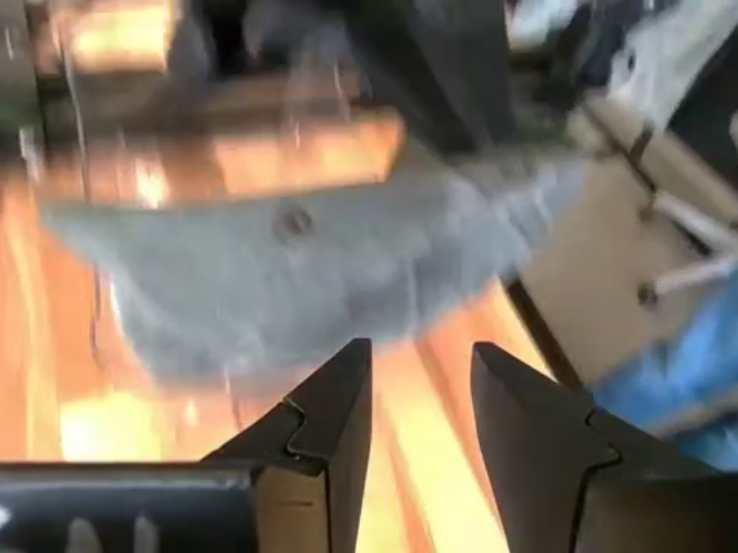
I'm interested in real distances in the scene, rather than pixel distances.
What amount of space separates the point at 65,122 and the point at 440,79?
13.50 inches

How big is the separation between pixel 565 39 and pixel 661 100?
5.790 ft

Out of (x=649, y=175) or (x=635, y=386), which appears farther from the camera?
(x=649, y=175)

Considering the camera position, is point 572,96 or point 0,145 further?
point 572,96

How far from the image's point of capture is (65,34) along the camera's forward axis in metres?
0.43

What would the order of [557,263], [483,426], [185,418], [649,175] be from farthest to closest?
1. [649,175]
2. [557,263]
3. [185,418]
4. [483,426]

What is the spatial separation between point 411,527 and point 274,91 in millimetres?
370

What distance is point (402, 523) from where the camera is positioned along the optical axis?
0.29 meters

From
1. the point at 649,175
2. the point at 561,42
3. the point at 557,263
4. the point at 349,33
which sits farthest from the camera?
the point at 649,175

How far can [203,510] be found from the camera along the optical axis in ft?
0.11

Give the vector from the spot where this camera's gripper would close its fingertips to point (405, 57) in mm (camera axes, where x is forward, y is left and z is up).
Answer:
(41, 3, 86)

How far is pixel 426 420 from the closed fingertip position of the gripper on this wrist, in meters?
0.24

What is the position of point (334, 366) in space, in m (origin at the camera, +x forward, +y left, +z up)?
(0.090, 0.006, -0.016)

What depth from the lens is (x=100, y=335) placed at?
31.6 centimetres

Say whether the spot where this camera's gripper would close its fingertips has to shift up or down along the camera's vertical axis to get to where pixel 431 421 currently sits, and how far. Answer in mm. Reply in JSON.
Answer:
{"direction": "down", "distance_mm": 77}

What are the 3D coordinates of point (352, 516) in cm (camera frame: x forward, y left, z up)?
(8.1, 0.3, -3.9)

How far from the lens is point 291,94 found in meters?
0.46

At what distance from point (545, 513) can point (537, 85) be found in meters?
0.56

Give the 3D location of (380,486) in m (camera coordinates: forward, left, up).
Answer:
(0.302, -0.007, -0.128)

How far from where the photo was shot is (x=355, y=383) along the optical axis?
0.08 metres

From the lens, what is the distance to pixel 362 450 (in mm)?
88

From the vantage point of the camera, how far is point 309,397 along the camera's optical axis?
3.02 inches

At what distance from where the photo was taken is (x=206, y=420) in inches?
11.91

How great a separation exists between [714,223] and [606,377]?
1.01m

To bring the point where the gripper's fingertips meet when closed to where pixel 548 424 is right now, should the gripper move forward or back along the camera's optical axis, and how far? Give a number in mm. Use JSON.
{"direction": "back", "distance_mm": 39}

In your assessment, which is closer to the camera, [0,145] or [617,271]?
[0,145]

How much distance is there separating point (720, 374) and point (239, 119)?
88.7 centimetres
